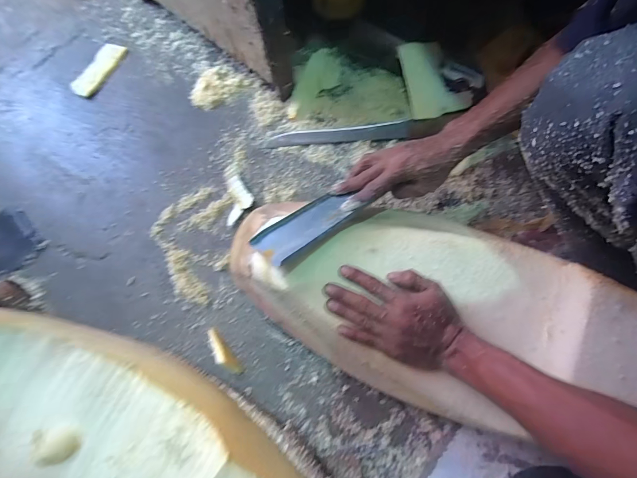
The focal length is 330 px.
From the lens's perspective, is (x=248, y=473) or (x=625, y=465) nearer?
(x=625, y=465)

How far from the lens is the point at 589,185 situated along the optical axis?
0.28 meters

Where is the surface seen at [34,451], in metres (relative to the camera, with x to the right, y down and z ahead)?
(-0.344, 0.257, 0.402)

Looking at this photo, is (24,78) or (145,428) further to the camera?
(24,78)

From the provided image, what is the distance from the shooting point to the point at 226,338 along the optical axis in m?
0.54

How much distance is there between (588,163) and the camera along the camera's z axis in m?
0.26

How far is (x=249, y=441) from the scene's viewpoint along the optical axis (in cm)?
42.7

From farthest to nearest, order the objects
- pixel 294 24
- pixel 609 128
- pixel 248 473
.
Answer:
pixel 294 24 → pixel 248 473 → pixel 609 128

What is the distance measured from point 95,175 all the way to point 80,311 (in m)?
0.26

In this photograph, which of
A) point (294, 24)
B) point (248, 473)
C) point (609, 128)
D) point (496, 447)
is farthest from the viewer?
point (294, 24)

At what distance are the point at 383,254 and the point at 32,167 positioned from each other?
0.70 metres

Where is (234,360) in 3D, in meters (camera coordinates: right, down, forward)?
(-0.132, 0.190, 0.519)

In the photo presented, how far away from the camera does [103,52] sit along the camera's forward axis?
75.1 cm

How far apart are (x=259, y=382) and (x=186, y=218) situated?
1.031 ft

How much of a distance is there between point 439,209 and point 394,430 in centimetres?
37.2

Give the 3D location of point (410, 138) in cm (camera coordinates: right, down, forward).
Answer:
(17.9, -19.7, 64.7)

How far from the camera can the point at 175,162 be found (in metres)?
0.65

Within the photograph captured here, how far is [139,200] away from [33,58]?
0.47 m

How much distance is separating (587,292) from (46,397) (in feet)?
2.23

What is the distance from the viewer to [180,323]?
0.55 meters

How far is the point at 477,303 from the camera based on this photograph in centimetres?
43.3

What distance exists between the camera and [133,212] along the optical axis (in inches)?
24.18

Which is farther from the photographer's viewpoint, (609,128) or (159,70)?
(159,70)
